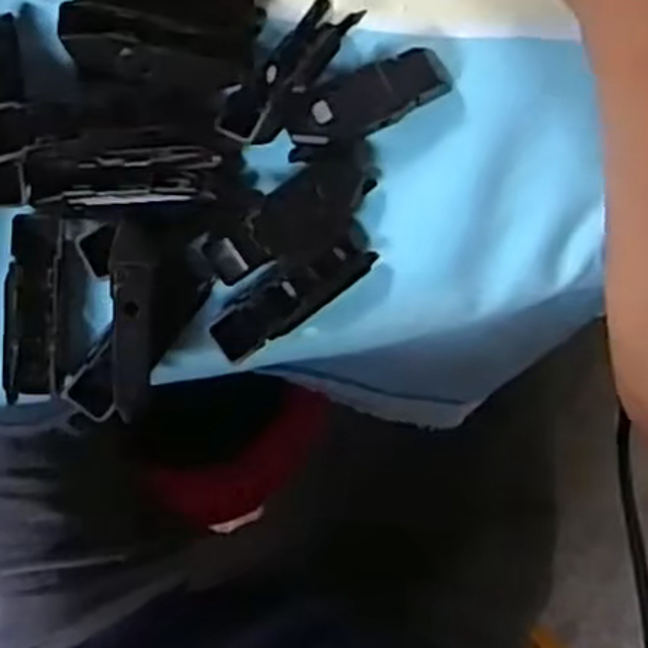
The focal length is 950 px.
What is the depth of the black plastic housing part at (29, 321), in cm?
34.1
